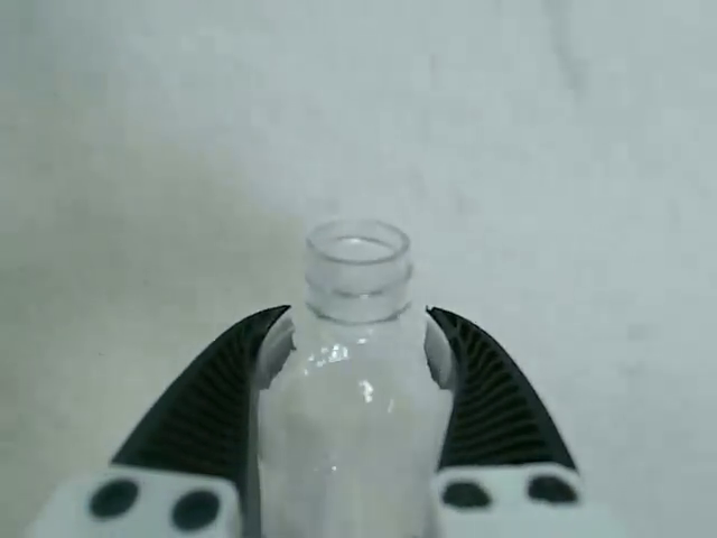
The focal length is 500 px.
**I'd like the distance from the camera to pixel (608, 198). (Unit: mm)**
Roughly 177 mm.

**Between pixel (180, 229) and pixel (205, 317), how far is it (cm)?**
About 3.4 cm, straight-line.

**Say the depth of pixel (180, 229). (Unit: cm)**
Close to 18.1 cm.

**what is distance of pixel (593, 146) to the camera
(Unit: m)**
The camera is 0.173 m from pixel (593, 146).

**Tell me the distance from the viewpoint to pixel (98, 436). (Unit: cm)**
About 20.3 cm.

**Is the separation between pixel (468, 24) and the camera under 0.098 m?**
no

